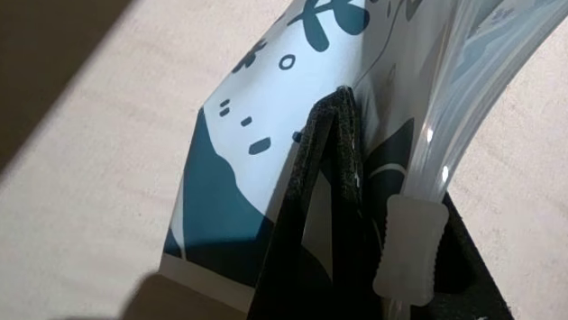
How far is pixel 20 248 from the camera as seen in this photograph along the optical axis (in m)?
0.182

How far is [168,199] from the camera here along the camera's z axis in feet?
0.630

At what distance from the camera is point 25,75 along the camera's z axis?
196mm

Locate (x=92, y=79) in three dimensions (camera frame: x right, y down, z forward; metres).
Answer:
(-0.064, -0.027, 0.199)

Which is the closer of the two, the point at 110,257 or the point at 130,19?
the point at 110,257

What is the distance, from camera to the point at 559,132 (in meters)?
0.220

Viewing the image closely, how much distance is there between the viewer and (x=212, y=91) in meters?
0.202

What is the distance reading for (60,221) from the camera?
186mm

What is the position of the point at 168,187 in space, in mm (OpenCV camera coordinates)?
(-37, 8, 193)

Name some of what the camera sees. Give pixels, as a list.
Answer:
- white zip slider [410,247]

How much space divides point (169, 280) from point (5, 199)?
0.056 m

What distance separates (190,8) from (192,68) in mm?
24

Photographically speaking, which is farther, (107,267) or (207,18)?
(207,18)

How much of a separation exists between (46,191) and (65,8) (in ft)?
0.210

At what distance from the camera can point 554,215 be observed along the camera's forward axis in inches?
8.31

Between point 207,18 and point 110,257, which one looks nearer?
point 110,257

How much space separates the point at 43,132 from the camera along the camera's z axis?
0.192 metres

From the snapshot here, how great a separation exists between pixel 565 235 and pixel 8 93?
0.198 meters
